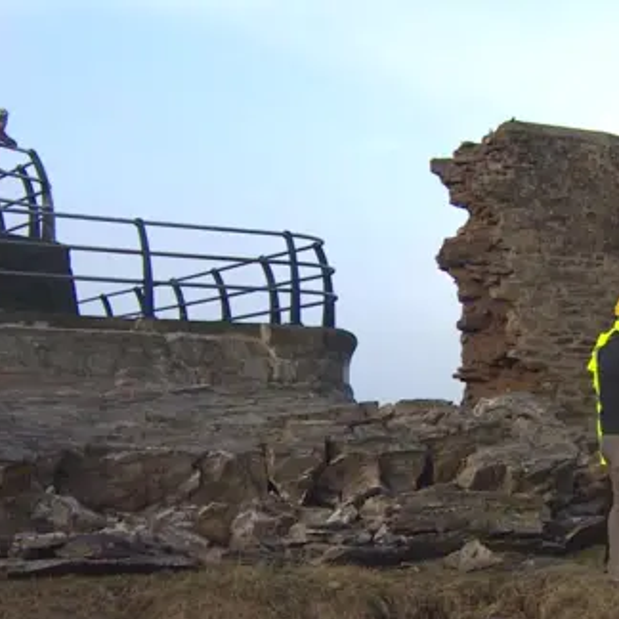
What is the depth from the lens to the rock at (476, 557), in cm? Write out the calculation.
Edges: (446, 565), (498, 554)
Actual size parallel to the image plane ≈ 28.1 cm
Size in the image = √((498 − 446)² + (565 − 554)²) = 53 px
Focal length ≈ 1320 px
Distance from the camera = focal length × actual size / size in the image = 1320 × 28.1 / 53 = 699.8 cm
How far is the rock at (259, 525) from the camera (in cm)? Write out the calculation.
Edges: (231, 523), (294, 523)
Actual size parallel to the image plane ≈ 34.1 cm
Size in the image = 294 − 231 = 63 px
Distance from the camera = focal length × actual size / size in the image = 1320 × 34.1 / 63 = 714.5 cm
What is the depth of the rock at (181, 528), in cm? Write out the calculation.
Edges: (149, 516), (210, 550)
Actual size parallel to the image plane ≈ 36.9 cm
Size in the image = √((210 − 149)² + (550 − 516)²) = 70 px
Distance from the camera = focal length × actual size / size in the image = 1320 × 36.9 / 70 = 695.8 cm
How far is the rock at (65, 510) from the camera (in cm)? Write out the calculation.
Edges: (38, 501), (102, 529)
Actual size parallel to the image plane ≈ 36.1 cm
Size in the image = √((102 − 38)² + (529 − 501)²) = 70 px
Distance from the camera = focal length × actual size / size in the image = 1320 × 36.1 / 70 = 680.7 cm
